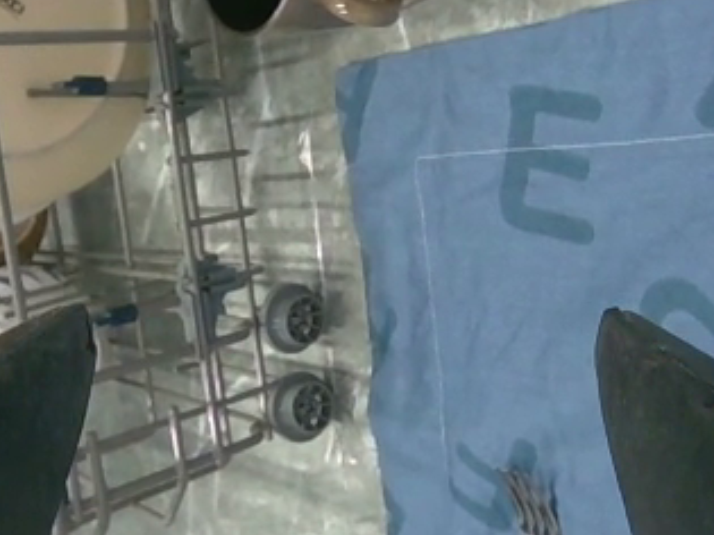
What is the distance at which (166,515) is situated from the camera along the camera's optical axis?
0.637 meters

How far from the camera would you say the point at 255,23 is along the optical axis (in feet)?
1.123

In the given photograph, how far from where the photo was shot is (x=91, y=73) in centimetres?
42.5

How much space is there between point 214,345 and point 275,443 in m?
0.125

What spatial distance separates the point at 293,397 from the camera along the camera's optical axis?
1.500ft

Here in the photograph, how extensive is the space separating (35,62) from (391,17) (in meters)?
0.186

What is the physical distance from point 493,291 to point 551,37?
4.19 inches

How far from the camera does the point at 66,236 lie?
2.326 ft

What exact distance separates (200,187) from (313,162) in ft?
0.370

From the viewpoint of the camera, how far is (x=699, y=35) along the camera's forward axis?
0.285 meters

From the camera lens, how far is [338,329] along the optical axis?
0.462 meters

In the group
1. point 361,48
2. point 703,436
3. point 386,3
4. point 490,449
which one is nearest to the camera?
point 703,436

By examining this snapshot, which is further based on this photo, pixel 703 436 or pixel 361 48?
pixel 361 48

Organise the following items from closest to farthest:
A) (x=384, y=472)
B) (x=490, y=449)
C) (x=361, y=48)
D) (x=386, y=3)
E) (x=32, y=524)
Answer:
(x=32, y=524), (x=386, y=3), (x=490, y=449), (x=361, y=48), (x=384, y=472)

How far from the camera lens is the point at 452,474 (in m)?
0.408

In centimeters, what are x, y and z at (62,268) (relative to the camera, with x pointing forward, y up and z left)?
(69.1, 0.0, 22.7)

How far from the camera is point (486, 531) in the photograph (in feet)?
1.306

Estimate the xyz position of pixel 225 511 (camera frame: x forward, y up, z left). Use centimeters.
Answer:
(59.0, -15.8, 8.6)

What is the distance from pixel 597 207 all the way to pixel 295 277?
7.88 inches

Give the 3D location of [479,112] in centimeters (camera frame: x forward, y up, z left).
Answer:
(36.1, 6.4, -5.0)

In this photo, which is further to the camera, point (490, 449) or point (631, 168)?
point (490, 449)

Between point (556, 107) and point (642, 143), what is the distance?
39mm

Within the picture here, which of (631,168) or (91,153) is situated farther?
(91,153)
